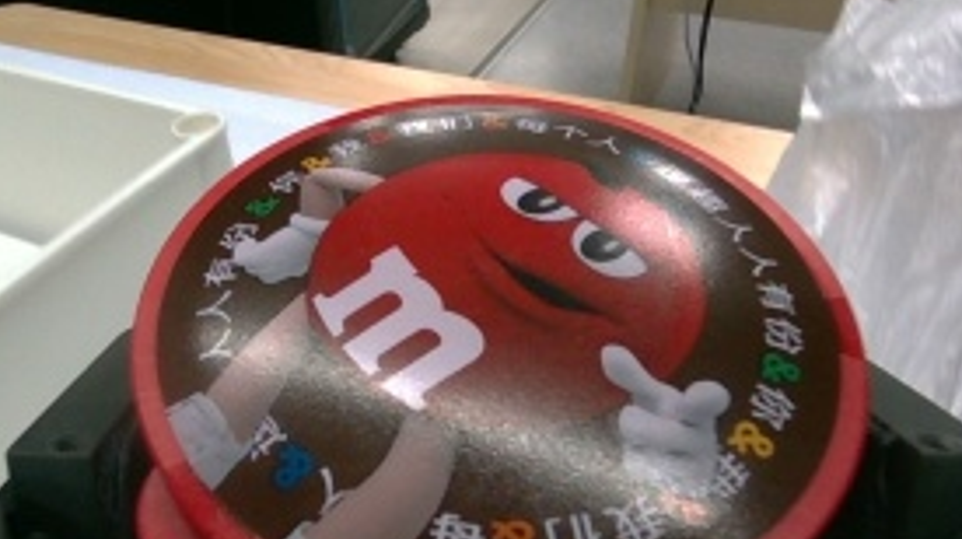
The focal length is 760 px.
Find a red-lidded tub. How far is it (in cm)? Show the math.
Location: (501, 390)
Endpoints: (145, 425), (862, 425)
Span in pixels = 862 - 145 = 717 px
Actual span ≈ 6.6 cm
Distance = focal length · actual span / span in pixels = 760 · 6.6 / 717 = 7.0 cm
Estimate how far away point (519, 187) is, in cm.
9.1
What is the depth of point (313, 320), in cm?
7.7
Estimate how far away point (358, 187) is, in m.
0.091
